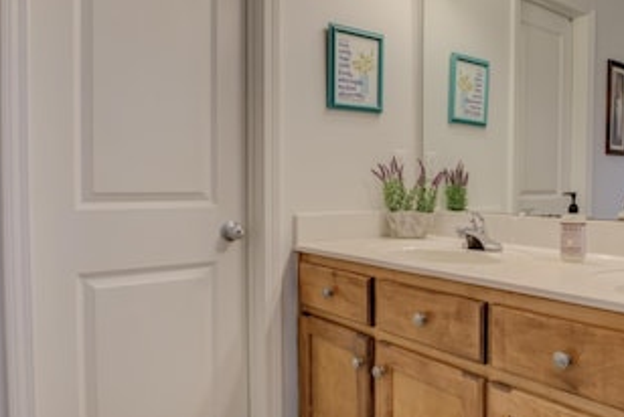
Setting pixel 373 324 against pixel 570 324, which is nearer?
pixel 570 324

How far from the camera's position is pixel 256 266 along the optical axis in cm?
189

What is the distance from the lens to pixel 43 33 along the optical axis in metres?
1.61

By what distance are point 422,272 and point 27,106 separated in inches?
40.9

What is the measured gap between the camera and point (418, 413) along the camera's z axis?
1394mm

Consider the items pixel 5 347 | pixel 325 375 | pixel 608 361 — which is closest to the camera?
pixel 608 361

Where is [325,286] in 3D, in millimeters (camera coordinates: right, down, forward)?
(55, 240, 1752)

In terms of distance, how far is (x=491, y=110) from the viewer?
2.00 meters

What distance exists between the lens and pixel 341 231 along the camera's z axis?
6.47ft

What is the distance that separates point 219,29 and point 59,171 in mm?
638

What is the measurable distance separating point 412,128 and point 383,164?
0.69 feet

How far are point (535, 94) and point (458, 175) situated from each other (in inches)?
16.5

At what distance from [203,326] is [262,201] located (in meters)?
0.44

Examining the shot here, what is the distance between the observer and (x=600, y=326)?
3.12 feet

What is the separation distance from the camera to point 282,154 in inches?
73.1

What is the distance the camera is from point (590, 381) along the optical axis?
970mm

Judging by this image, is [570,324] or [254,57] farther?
[254,57]

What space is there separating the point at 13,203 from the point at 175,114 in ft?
1.68

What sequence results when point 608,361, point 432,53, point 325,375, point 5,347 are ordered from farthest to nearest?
point 432,53, point 325,375, point 5,347, point 608,361

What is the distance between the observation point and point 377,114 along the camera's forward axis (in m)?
2.05

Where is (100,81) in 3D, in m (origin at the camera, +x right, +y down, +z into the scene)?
(-0.57, -0.36, 1.68)

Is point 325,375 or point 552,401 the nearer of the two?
point 552,401

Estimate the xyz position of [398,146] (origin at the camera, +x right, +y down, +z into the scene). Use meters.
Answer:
(0.34, -0.24, 2.12)
